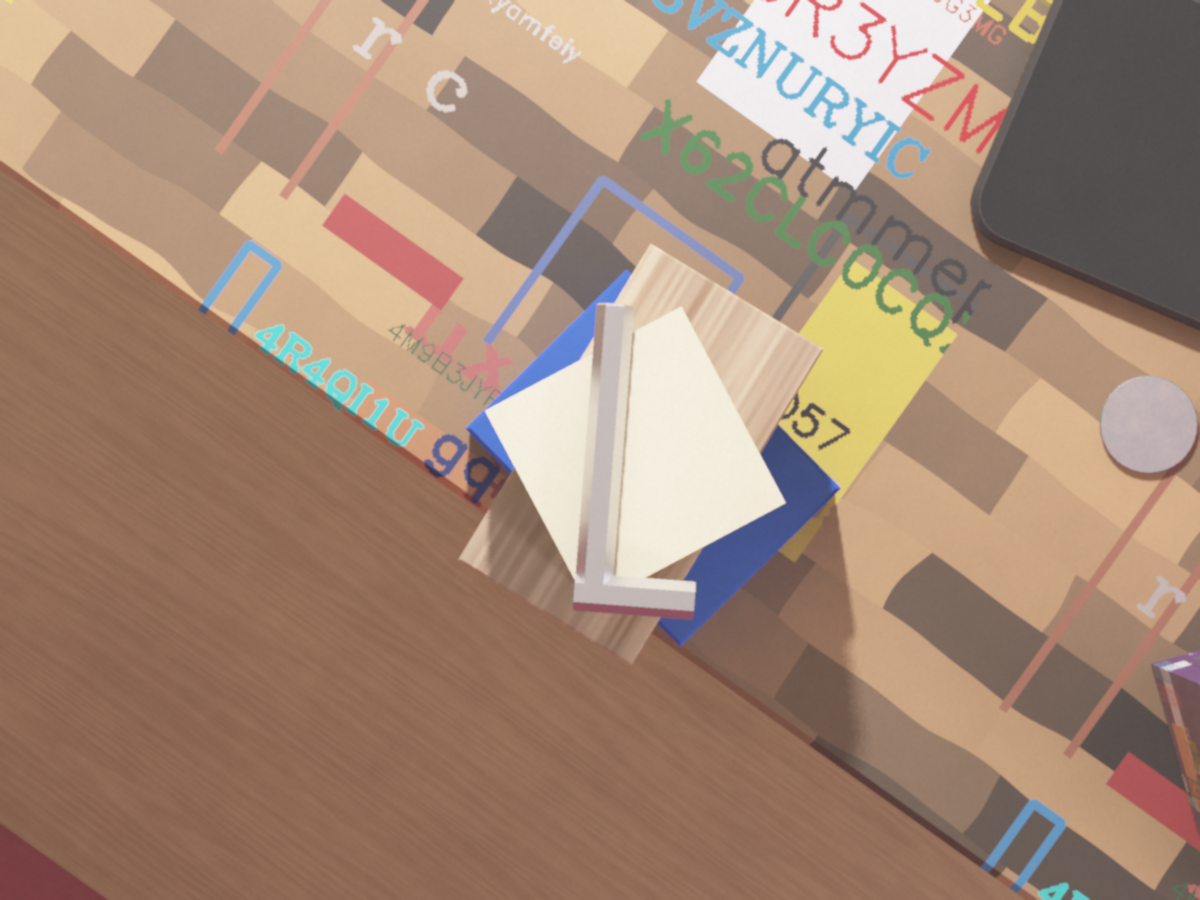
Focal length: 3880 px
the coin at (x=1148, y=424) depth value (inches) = 39
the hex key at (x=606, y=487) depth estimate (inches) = 33
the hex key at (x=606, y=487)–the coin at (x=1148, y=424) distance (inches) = 8
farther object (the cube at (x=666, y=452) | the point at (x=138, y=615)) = point at (x=138, y=615)
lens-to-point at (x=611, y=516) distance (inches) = 34
